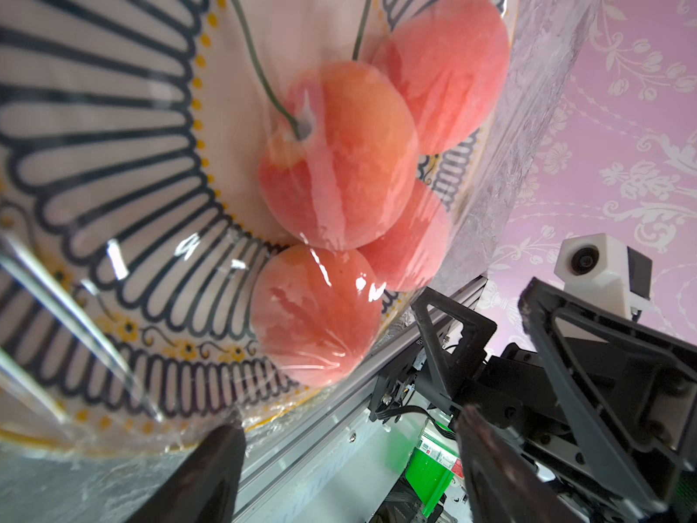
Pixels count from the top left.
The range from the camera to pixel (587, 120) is 0.491 m.
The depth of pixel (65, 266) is 0.064 m.
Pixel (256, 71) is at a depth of 0.081 m.
